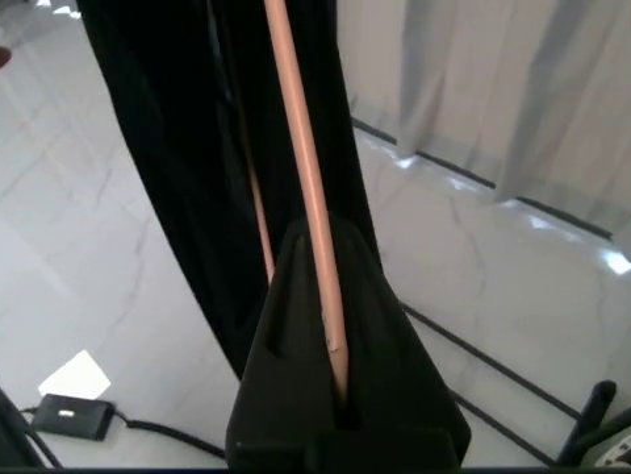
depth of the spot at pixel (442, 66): 146 centimeters
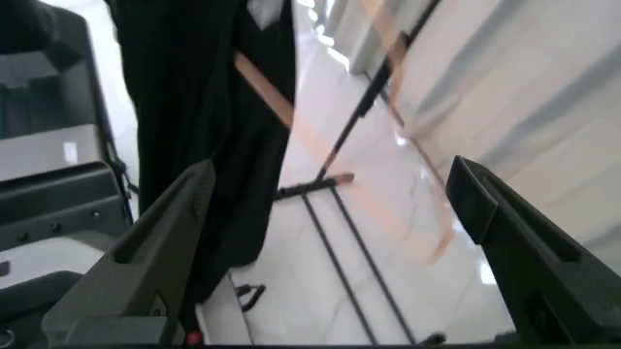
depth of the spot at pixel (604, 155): 105 centimeters
